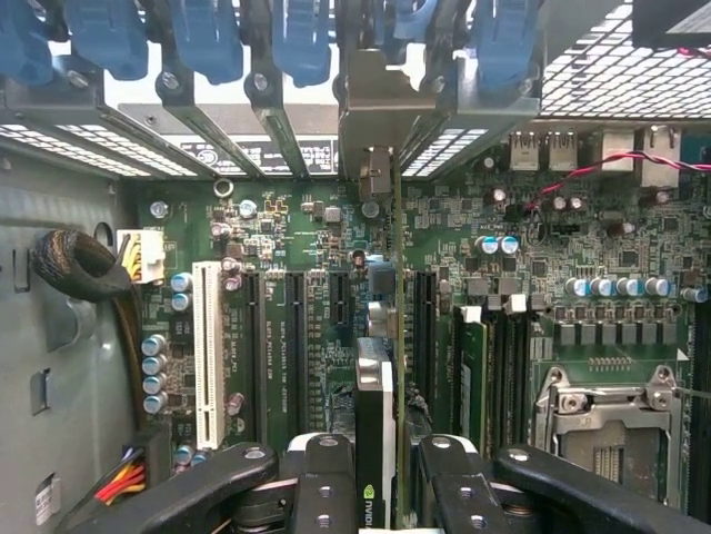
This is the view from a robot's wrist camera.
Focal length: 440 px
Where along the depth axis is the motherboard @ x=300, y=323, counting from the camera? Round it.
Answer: 21 centimetres
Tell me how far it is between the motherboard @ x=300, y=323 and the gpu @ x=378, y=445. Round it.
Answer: 10 centimetres
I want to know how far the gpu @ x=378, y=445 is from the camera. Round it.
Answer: 12 centimetres
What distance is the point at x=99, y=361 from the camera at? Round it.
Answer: 19 centimetres
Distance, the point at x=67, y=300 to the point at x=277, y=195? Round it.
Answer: 10 centimetres
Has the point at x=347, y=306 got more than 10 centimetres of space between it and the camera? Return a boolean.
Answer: true
